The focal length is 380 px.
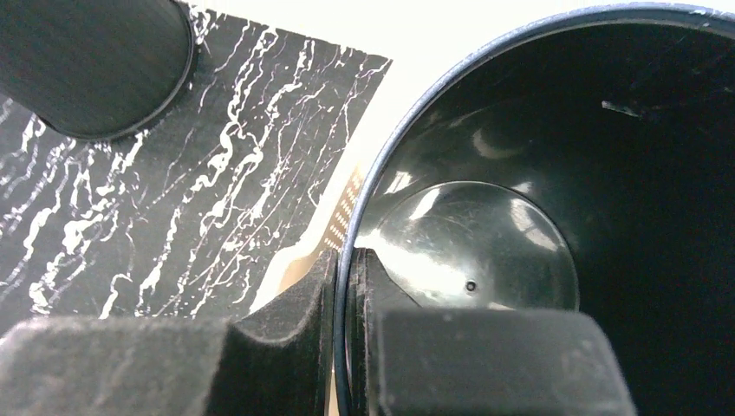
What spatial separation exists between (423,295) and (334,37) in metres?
0.39

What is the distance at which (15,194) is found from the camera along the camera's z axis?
0.48 metres

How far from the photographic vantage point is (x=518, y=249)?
0.23 metres

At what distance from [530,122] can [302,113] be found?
0.32 metres

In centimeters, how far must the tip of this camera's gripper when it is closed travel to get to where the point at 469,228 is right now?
10.7

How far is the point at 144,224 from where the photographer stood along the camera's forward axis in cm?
45.1

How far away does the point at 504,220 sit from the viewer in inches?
9.09

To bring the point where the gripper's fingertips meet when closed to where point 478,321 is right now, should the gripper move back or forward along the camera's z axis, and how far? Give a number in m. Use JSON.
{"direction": "back", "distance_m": 0.115}

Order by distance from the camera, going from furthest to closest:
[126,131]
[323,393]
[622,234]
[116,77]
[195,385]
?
[126,131] → [116,77] → [622,234] → [323,393] → [195,385]

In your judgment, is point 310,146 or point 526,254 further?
point 310,146

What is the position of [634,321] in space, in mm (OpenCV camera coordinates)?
(153, 63, 212)

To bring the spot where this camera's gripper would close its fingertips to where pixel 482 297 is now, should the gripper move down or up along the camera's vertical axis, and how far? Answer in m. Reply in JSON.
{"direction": "down", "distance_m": 0.033}

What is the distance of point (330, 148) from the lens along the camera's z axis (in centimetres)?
44.8

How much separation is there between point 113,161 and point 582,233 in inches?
20.67

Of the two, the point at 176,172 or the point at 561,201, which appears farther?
the point at 176,172

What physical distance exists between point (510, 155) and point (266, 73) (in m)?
0.37

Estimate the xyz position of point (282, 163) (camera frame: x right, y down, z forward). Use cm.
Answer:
(-10.2, -5.8, 45.1)

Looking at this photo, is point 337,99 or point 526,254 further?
point 337,99

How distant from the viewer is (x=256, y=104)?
474mm

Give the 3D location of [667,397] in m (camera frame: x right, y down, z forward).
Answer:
(0.155, 0.096, 0.192)

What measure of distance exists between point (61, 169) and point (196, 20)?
26.7cm

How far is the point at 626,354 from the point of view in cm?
20.8

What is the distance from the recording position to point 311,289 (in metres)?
0.10

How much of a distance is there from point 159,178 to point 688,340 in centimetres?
51.6

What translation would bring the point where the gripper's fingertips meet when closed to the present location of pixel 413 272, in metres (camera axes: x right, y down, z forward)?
(0.034, 0.018, 0.069)

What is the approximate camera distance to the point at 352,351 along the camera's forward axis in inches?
4.37

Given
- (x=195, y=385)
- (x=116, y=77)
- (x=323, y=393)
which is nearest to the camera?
(x=195, y=385)
